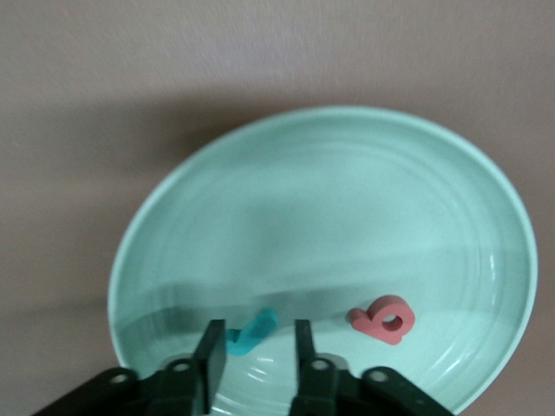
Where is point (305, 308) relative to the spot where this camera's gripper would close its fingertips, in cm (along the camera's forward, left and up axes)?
(1.0, -2.4, 1.2)

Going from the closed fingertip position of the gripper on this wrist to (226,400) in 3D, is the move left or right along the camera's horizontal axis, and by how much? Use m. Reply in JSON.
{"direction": "left", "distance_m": 0.019}

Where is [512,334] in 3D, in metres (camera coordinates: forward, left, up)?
(0.168, -0.117, -0.062)

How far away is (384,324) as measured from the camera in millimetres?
179

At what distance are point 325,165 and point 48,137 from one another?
118 mm

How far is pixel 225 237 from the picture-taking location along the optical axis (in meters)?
0.156

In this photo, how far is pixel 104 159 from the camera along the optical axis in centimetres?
14.6

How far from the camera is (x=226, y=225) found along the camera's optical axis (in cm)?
15.4

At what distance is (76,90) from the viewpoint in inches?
5.33

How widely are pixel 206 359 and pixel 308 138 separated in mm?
94

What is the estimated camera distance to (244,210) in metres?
0.152

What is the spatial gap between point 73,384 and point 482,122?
0.831 feet

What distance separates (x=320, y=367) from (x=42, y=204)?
0.455 feet

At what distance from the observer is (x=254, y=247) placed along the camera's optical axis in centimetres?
16.0

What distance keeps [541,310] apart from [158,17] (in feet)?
0.826

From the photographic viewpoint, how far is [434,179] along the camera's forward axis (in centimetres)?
15.0

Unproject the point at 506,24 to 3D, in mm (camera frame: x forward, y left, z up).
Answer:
(141, -95, 79)

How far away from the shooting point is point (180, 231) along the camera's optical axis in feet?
0.488

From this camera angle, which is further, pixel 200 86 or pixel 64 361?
pixel 64 361

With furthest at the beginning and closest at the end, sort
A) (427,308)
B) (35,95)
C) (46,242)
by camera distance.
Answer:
(427,308)
(46,242)
(35,95)

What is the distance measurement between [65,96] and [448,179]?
0.166m

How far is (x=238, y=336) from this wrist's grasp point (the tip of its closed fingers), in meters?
0.013

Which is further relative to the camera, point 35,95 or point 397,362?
point 397,362

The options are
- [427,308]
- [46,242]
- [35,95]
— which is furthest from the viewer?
[427,308]

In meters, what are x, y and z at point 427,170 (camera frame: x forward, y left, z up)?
(0.148, -0.065, 0.018)

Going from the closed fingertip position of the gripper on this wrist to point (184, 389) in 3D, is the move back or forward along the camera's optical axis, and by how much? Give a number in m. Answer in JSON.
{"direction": "back", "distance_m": 0.065}
